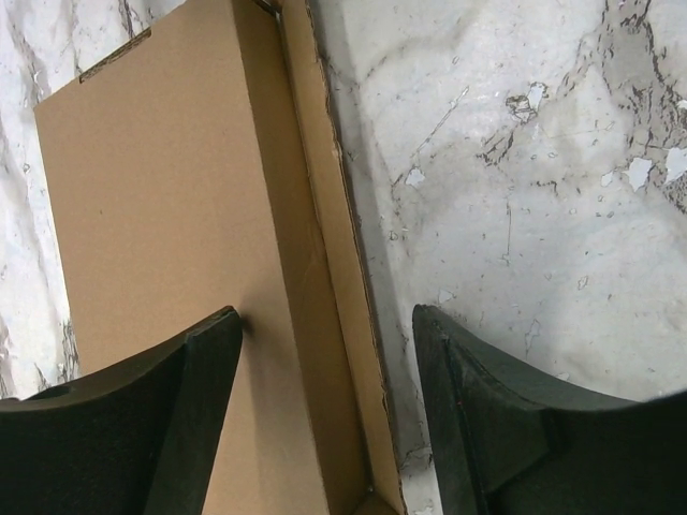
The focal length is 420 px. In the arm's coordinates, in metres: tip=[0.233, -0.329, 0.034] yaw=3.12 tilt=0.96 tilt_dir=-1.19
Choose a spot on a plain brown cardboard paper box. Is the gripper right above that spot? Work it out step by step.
Plain brown cardboard paper box: at (177, 147)
Going straight down, the gripper lands at: (338, 312)
Offset right in the image ≈ -0.057 m
Offset up in the image ≈ 0.063 m
Image right, in the arm's axes = (cos(yaw), sin(yaw)) = (cos(3.12), sin(3.12)) = (-1.000, 0.022)
Image up, in the arm's axes = (-sin(yaw), cos(yaw)) = (-0.022, -1.000)
Move = offset right × image right + offset up × image up = -0.057 × (-1.000, 0.022) + 0.063 × (-0.022, -1.000) = (0.056, -0.064) m
Target = tip + move = (0.233, -0.329) + (0.056, -0.064) = (0.289, -0.393) m
Length of the move = √(0.056² + (-0.064)²) = 0.085 m
Lined up (within 0.02 m)? 0.085 ≥ 0.02, so no
